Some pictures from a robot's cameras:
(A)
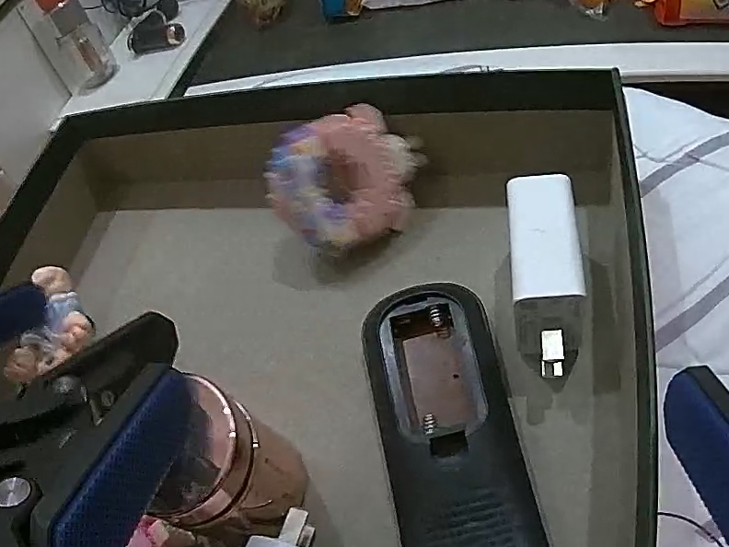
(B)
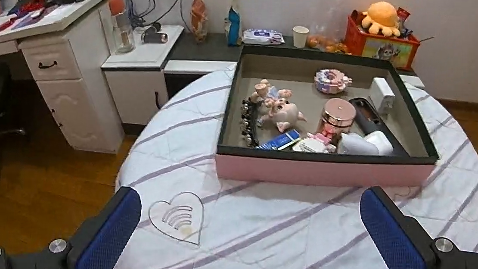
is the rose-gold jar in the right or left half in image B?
right
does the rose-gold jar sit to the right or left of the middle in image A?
left
